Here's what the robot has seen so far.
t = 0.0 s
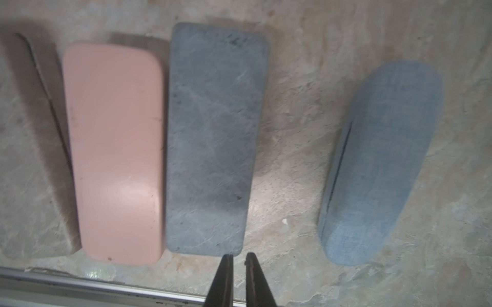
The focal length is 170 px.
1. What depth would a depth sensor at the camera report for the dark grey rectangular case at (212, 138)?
12.6 cm.
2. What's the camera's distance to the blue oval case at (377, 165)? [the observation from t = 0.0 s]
13.0 cm.
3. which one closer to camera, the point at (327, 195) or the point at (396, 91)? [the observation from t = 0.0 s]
The point at (396, 91).
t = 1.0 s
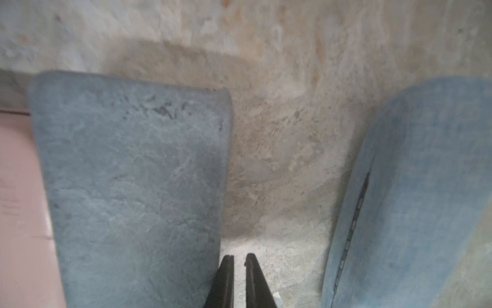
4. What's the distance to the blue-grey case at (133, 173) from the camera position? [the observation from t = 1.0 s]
7.0 cm.
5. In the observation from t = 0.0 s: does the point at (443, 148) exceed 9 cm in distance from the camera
Yes.
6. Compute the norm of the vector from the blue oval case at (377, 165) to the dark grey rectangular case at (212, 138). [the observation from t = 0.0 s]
12.6 cm.
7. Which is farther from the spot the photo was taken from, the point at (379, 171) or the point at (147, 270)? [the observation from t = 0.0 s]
The point at (147, 270).
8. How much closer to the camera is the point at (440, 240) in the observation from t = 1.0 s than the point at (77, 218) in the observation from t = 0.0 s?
6.8 cm.
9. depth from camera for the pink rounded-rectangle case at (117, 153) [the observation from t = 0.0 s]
13.0 cm.
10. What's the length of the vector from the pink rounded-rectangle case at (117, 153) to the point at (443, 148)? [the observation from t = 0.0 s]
28.9 cm.
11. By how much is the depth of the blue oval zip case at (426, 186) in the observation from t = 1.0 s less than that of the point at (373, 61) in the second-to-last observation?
7.3 cm.
